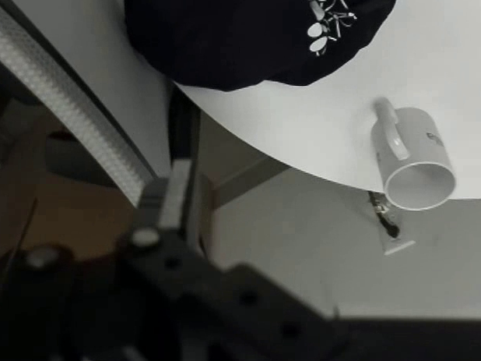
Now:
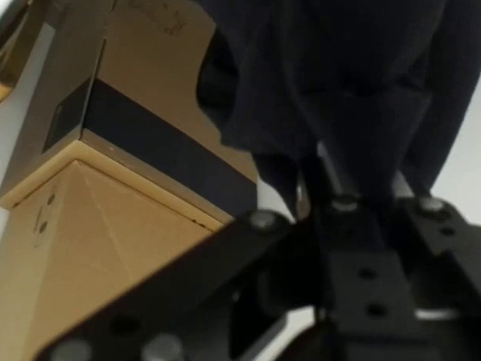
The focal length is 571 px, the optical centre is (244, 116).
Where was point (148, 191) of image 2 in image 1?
out of view
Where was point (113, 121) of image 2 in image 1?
hidden
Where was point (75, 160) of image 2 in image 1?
out of view
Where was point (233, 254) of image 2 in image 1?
on the gripper
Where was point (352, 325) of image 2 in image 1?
on the gripper
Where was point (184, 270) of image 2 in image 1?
on the gripper
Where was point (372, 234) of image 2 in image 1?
on the gripper
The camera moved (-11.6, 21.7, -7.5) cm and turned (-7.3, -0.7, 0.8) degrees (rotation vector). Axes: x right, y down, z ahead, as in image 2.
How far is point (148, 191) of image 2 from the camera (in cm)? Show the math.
Match in image 1: out of view, so can't triangulate
Depth ≈ 128.3 cm
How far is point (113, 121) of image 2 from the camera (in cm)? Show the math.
Match in image 1: hidden, so can't triangulate
Depth ≈ 127.5 cm
